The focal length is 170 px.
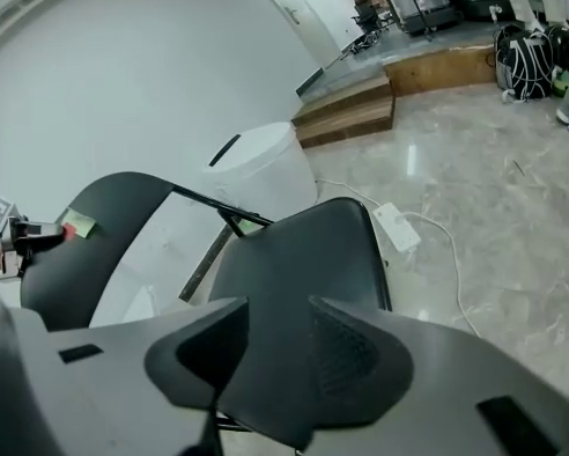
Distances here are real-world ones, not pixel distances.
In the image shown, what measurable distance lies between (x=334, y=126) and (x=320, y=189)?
1.982 ft

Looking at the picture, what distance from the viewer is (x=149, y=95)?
807 millimetres

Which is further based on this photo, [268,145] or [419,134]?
[419,134]

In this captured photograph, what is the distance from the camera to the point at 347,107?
1.26 meters

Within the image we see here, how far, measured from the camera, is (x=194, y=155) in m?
1.11

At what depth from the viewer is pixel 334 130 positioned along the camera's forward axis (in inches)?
46.97

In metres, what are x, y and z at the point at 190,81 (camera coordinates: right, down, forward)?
(-0.711, -1.111, 0.965)

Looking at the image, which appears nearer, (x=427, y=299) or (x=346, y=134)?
(x=427, y=299)

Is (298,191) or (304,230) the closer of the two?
(304,230)

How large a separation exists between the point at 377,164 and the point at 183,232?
1314mm

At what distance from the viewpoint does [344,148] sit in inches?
45.06

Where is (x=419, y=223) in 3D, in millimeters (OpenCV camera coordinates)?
(515, -7, 586)

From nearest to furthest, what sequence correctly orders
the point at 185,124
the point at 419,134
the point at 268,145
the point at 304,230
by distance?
the point at 304,230 → the point at 268,145 → the point at 419,134 → the point at 185,124

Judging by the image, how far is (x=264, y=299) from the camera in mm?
296

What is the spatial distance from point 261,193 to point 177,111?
920 millimetres

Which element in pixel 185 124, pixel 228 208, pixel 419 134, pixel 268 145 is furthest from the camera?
pixel 185 124

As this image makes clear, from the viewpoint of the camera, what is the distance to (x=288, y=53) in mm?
1550

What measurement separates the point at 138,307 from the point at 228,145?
3.259 ft

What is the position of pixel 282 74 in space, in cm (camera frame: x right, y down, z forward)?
(0.4, -169.8, 153.9)

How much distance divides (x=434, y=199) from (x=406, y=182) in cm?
16.3

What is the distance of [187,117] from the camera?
101.9 cm

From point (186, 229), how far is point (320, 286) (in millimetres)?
1163

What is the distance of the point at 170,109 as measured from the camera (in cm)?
92.5
